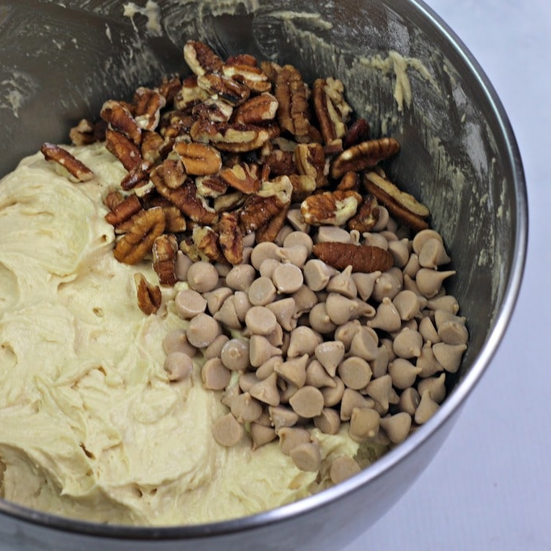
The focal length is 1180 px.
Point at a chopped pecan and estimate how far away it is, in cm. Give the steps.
Location: (353, 256)
Endpoints: (313, 250), (392, 263)
Apparent size = sqrt((392 - 313)**2 + (263 - 250)**2) = 80 px
Real size ~ 2.6 cm
Distance = focal length * real size / apparent size = 1180 * 2.6 / 80 = 38.4 cm
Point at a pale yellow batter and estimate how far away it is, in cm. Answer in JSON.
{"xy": [73, 369], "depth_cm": 37.4}
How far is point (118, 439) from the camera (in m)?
0.363
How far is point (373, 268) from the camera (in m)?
0.383
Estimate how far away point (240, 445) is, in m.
0.370
